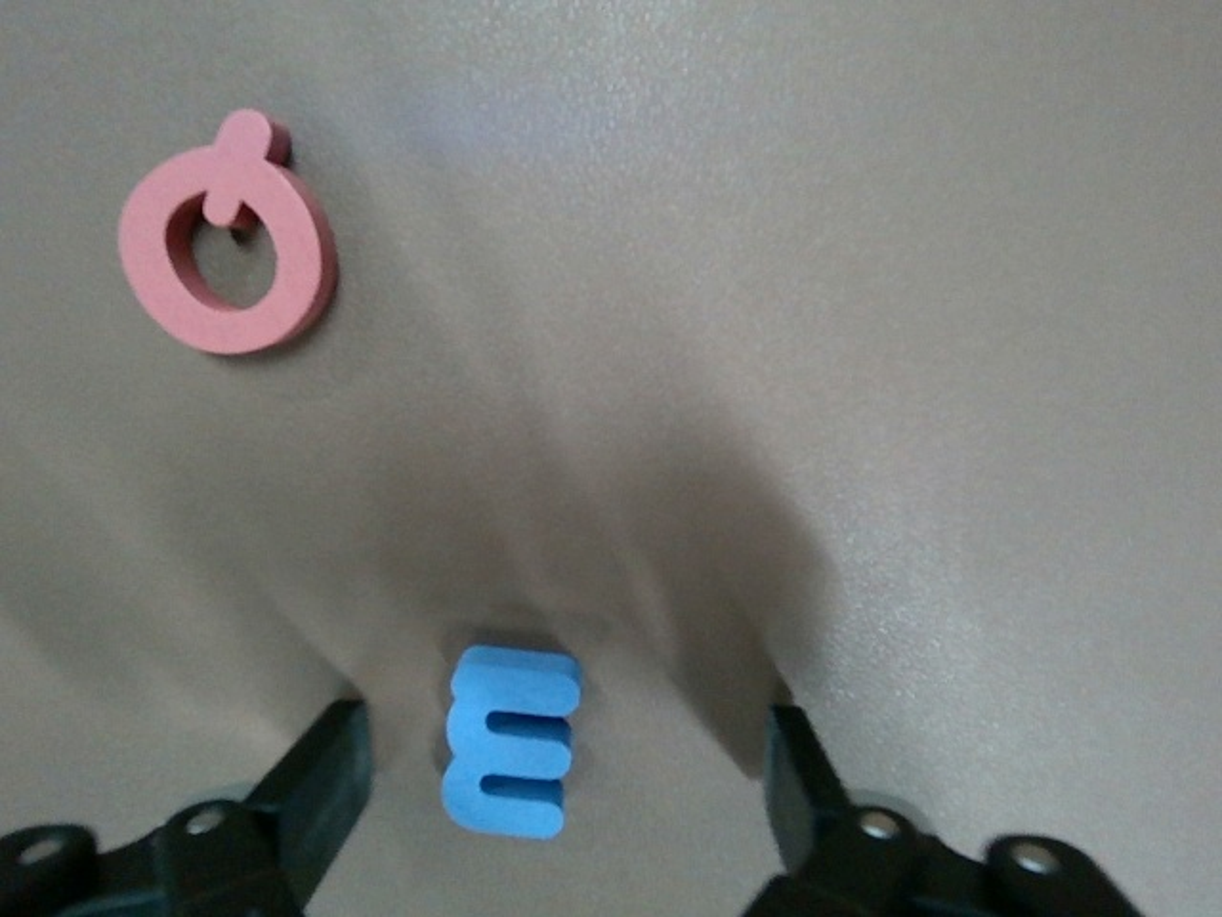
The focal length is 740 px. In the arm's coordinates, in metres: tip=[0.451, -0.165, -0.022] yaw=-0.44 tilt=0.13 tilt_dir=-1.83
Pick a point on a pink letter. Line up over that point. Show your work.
Pink letter: at (224, 256)
Spot straight below the gripper: (570, 746)
Offset right in the picture ≈ -0.055 m
Offset up in the picture ≈ 0.105 m
Picture right, in the arm's axes = (cos(yaw), sin(yaw)) = (cos(-0.44), sin(-0.44)) = (0.905, -0.426)
Picture up, in the arm's axes = (-sin(yaw), cos(yaw)) = (0.426, 0.905)
Move = offset right × picture right + offset up × picture up = -0.055 × (0.905, -0.426) + 0.105 × (0.426, 0.905) = (-0.005, 0.118) m
New position = tip + move = (0.451, -0.165) + (-0.005, 0.118) = (0.446, -0.047) m
Distance to move = √((-0.005)² + 0.118²) = 0.118 m
Already lined up (within 0.02 m)? 0.118 ≥ 0.02, so no
